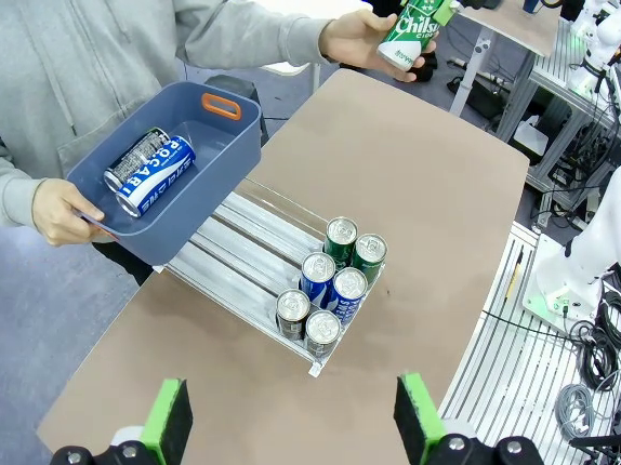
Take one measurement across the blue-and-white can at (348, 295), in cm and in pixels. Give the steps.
True size ≈ 4.8 cm
Opposite edges: (332, 287), (360, 302)
Size in the image = √((360 - 332)² + (302 - 287)²) = 32 px
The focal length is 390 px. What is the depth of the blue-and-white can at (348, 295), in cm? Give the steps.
Distance from the camera = focal length · true size / size in the image = 390 · 4.8 / 32 = 58.5 cm
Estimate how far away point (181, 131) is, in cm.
63.4
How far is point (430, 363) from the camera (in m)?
0.67
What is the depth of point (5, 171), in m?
0.47
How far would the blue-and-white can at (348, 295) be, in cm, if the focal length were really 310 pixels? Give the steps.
Distance from the camera = focal length · true size / size in the image = 310 · 4.8 / 32 = 46.5 cm
